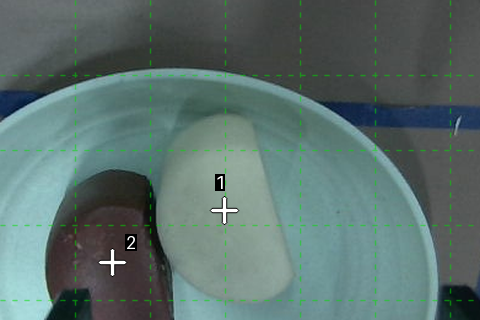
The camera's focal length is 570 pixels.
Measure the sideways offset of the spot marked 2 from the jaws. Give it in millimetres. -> 47 mm left, approximately.
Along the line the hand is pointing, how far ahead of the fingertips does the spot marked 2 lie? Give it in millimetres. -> Approx. 29 mm.
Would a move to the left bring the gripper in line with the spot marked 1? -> Yes
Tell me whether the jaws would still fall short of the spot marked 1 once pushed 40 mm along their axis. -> No
